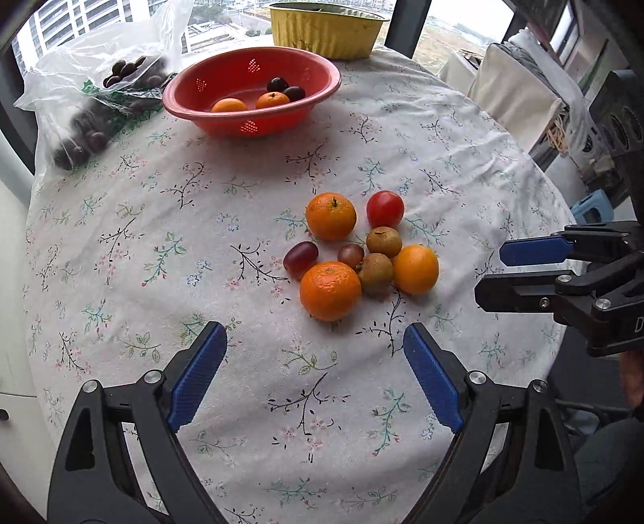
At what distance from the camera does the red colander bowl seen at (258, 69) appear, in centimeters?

26.6 centimeters

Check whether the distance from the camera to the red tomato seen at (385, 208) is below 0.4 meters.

Yep

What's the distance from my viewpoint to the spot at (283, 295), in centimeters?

17.6 centimeters

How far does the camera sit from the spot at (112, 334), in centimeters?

14.3 centimeters

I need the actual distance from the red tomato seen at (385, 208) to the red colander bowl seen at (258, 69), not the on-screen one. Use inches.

10.7 inches

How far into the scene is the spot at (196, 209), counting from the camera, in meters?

0.198 meters

